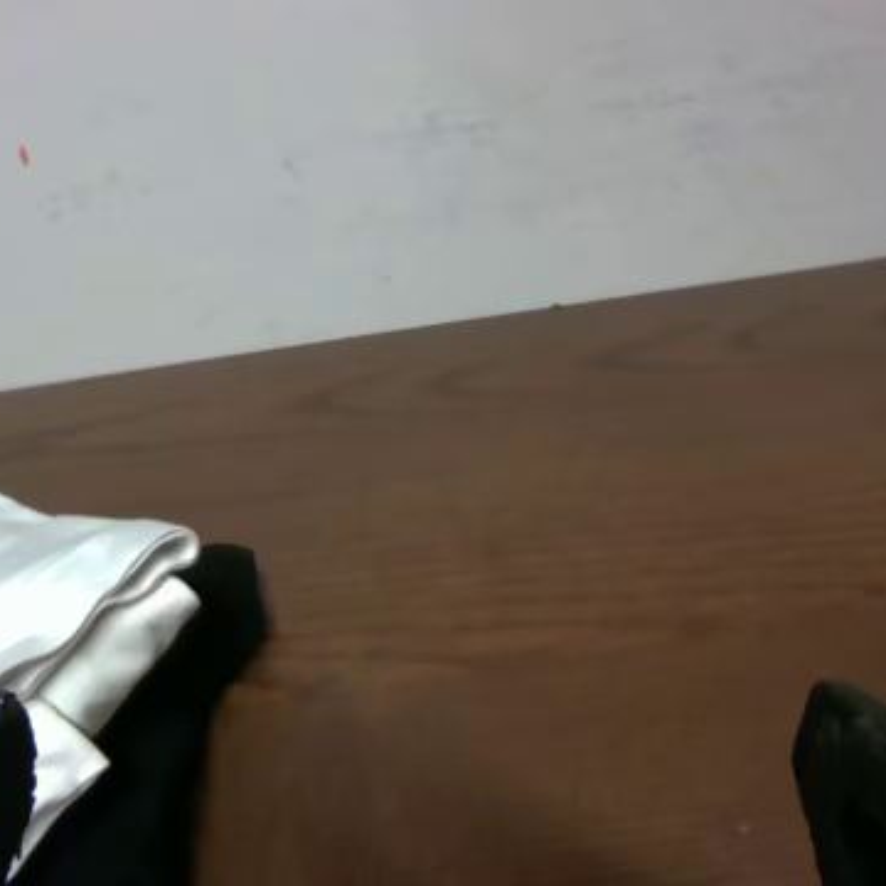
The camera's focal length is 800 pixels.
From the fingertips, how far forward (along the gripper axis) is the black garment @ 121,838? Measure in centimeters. Around 8.7 cm to go.
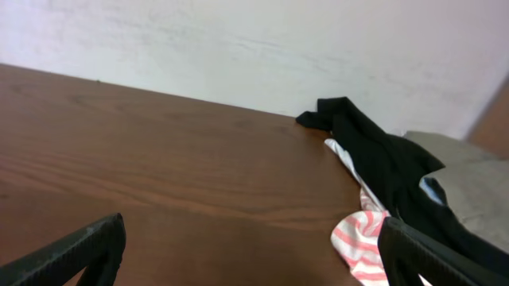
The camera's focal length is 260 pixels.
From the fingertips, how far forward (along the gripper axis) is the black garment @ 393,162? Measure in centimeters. Around 30.7 cm to go.
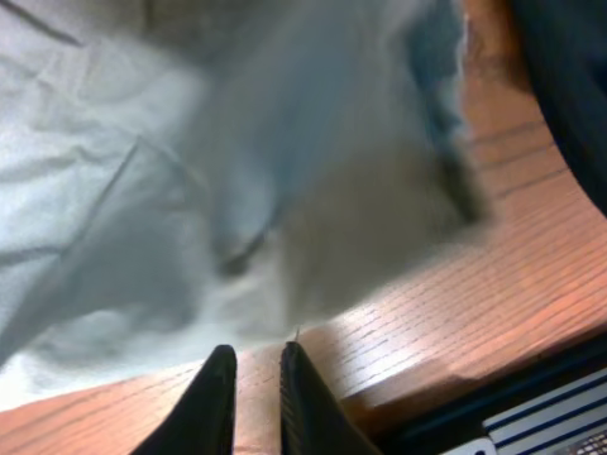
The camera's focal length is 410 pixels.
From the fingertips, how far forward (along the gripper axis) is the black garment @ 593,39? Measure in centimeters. Around 10.2 cm to go.
